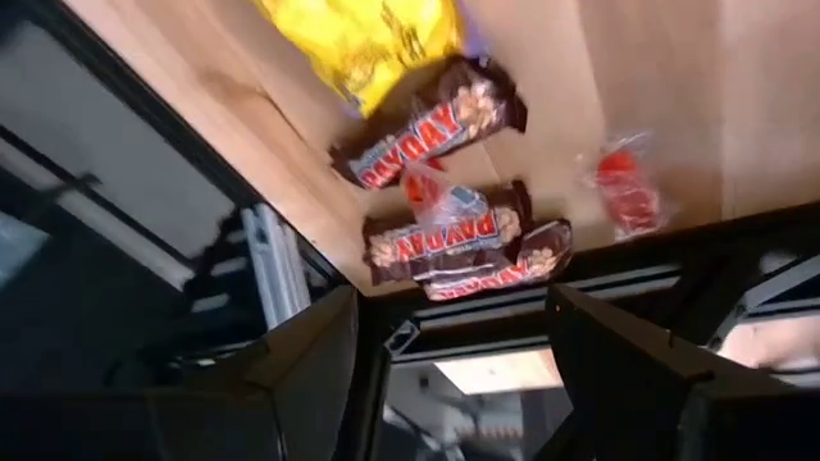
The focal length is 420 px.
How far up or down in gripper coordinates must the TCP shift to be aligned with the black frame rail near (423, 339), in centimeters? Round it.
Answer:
12 cm down
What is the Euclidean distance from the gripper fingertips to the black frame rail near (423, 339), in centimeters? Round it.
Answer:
20 cm
